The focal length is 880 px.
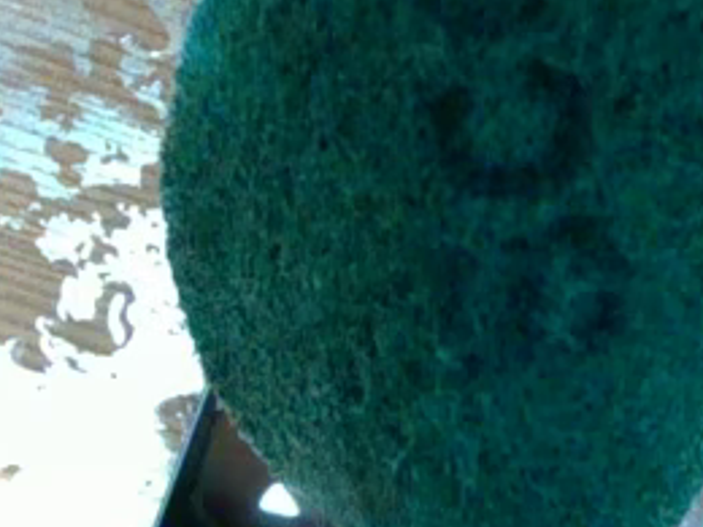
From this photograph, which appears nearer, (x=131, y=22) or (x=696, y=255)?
(x=696, y=255)

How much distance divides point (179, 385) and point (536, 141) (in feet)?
0.791

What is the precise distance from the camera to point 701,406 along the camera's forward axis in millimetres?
63

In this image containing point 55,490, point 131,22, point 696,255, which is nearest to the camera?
point 696,255

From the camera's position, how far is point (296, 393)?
0.237 feet

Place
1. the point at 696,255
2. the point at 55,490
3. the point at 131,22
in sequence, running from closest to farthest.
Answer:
the point at 696,255 < the point at 131,22 < the point at 55,490

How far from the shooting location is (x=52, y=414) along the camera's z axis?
0.957ft

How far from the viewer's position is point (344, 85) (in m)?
0.066

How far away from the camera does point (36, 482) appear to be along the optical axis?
29.9 centimetres

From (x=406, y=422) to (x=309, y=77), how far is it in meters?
0.027

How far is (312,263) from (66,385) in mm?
237

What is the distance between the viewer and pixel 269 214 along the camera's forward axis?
0.071m

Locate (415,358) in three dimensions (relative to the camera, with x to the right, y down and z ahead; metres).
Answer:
(0.005, 0.007, 0.066)

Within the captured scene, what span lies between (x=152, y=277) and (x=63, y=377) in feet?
0.140

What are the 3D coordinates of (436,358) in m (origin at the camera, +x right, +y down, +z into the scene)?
(0.006, 0.007, 0.065)

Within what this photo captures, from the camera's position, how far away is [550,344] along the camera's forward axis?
0.063m

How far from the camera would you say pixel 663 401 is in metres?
0.062

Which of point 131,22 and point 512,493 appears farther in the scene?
point 131,22

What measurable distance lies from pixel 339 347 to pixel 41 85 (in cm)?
21.5

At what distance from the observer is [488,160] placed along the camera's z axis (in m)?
0.062

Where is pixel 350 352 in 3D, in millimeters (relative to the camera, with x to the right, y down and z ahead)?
(0, 7, 69)

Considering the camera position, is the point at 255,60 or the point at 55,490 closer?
the point at 255,60

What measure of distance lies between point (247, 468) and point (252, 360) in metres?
0.226
